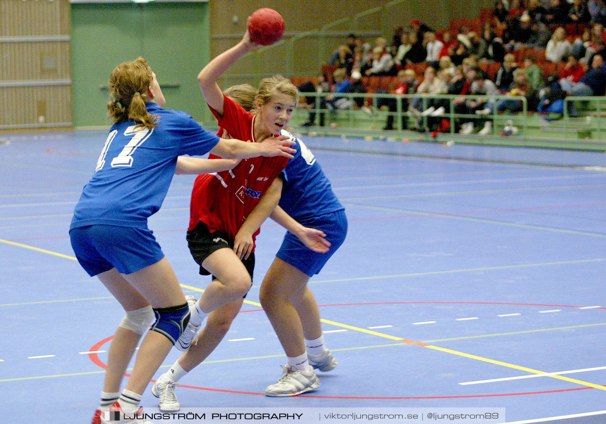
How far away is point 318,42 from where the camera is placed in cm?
3162

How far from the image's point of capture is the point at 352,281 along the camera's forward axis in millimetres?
7340

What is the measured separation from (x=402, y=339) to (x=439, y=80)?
17502mm

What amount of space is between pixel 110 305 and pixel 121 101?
9.32ft

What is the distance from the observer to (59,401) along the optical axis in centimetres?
439

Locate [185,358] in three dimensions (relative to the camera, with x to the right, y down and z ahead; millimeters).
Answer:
(-588, 733, 4516)

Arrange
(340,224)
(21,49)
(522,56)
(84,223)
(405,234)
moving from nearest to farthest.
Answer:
(84,223), (340,224), (405,234), (522,56), (21,49)

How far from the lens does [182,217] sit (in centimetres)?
1102

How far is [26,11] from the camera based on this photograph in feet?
92.7

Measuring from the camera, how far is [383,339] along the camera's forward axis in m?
5.58

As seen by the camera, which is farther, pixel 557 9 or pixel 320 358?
pixel 557 9

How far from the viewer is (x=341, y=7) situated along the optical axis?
1277 inches

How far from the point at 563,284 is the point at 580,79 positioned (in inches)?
542

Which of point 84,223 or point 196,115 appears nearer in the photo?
point 84,223

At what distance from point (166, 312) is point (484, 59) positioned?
68.1 ft

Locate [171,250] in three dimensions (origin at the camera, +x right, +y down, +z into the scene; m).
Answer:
(-1.29, 0.37, 8.84)

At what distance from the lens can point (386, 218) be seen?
1080 cm

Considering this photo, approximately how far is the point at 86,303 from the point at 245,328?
140 centimetres

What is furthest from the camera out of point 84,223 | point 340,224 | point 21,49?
point 21,49

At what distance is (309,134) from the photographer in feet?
83.4

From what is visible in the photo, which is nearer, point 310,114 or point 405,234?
point 405,234

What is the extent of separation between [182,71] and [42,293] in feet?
80.3

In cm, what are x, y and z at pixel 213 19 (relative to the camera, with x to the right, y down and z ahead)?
(-303, -654, 3064)
